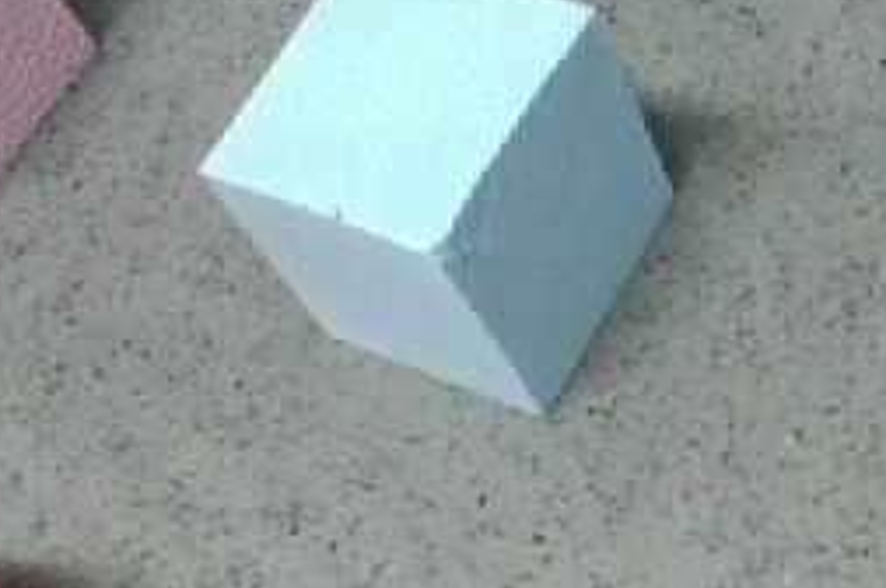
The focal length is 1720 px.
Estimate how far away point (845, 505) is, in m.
0.337
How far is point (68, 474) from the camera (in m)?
0.389
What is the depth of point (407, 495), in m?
0.364
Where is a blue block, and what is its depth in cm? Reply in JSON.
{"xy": [443, 169], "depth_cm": 31.6}
